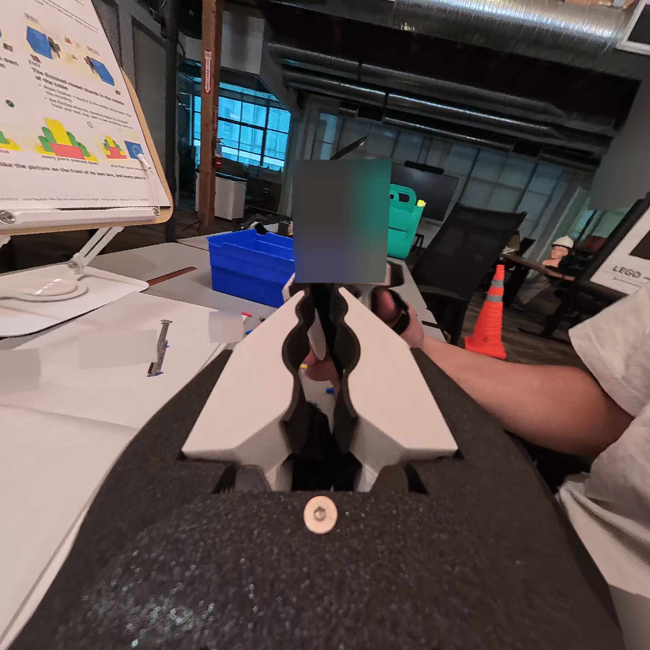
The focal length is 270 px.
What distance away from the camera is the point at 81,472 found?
0.18 m

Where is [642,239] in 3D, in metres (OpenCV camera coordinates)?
(0.622, -0.168, 0.535)

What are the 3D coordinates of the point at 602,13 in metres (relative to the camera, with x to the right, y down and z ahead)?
(2.434, -2.731, 2.393)

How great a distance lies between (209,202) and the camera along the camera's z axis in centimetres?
424.8

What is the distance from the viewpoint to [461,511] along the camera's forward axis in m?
0.05

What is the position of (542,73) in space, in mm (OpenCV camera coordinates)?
(3219, -3715, 4036)

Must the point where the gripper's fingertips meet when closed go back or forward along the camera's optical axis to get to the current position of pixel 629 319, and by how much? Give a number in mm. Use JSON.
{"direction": "forward", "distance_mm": 137}

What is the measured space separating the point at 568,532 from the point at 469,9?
3.99 m

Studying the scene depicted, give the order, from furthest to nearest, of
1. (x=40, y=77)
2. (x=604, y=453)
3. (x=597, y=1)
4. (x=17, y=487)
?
(x=597, y=1), (x=40, y=77), (x=604, y=453), (x=17, y=487)

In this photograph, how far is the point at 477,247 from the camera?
120.7 centimetres

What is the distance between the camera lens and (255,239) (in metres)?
0.69

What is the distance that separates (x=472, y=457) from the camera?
0.06 meters

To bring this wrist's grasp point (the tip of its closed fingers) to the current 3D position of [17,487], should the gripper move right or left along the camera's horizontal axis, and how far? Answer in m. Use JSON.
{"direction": "left", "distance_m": 0.197}

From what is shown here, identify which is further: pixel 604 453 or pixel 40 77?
pixel 40 77

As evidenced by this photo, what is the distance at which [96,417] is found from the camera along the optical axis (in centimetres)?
23.9

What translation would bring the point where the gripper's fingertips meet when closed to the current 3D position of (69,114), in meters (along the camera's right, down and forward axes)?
(-0.315, -0.244, 0.183)

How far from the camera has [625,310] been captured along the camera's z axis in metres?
0.30

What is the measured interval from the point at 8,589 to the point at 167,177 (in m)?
0.81

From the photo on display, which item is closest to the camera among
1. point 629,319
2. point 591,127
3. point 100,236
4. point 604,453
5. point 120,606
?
point 120,606

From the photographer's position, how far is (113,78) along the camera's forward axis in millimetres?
397

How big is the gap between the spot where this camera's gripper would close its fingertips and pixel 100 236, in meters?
0.48

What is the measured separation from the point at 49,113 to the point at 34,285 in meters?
0.23

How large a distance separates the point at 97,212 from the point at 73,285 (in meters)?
0.15

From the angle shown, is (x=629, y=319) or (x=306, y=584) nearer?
(x=306, y=584)

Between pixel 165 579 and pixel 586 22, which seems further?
pixel 586 22

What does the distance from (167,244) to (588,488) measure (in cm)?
92.7

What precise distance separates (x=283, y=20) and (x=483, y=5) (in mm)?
3362
